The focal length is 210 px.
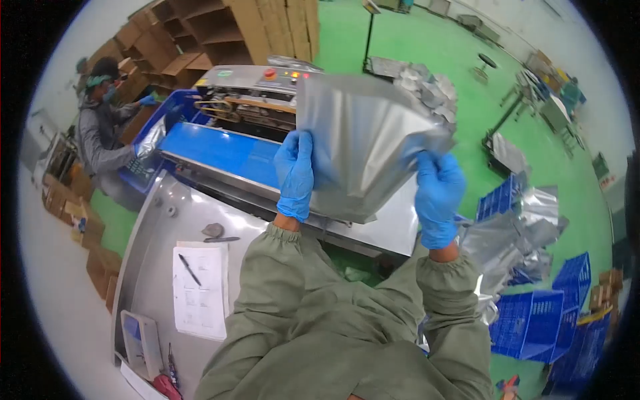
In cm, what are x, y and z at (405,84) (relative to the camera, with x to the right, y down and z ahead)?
(41.2, -63.1, 90.4)

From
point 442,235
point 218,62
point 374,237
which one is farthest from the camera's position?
point 218,62

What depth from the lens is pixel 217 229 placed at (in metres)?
0.595

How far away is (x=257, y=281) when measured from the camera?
31.8 centimetres

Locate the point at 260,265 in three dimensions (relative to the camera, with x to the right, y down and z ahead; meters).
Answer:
(-0.115, 0.105, 0.322)

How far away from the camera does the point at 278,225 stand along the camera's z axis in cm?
31.8

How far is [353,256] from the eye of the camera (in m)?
1.069

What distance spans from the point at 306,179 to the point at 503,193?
123.7 centimetres

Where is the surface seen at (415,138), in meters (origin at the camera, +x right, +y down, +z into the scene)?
(0.107, -0.079, 0.224)

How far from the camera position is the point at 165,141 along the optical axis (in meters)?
0.601

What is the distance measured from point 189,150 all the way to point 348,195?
23.79 inches

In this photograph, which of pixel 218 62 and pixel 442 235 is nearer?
pixel 442 235

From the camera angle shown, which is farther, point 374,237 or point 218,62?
point 218,62

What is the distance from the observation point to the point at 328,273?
640 mm

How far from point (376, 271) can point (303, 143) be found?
88.8cm

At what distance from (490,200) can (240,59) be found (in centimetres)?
176.8

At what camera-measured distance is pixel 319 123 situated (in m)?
0.245

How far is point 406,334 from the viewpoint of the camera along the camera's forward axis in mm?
448

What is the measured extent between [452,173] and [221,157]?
23.93 inches

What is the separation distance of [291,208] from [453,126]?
37.04 inches

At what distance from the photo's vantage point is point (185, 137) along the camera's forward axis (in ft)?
1.962

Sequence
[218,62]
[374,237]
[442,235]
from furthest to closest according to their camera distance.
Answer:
1. [218,62]
2. [374,237]
3. [442,235]
